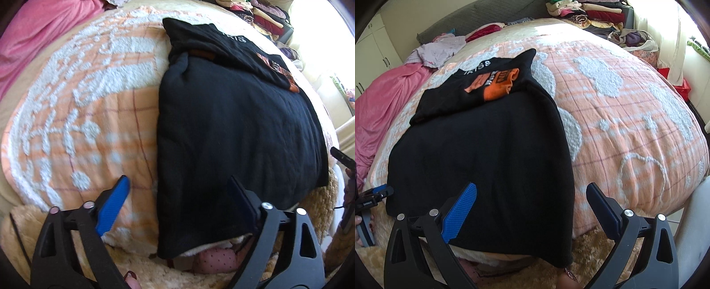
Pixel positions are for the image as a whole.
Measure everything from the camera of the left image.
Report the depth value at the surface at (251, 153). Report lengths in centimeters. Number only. 13.4
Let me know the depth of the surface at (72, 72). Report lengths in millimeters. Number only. 149
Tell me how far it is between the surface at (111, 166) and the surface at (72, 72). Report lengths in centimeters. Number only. 17.5
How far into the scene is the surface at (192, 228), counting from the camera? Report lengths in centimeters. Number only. 10.4
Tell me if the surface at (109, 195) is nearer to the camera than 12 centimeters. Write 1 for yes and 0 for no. 1
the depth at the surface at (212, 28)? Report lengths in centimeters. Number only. 27.0
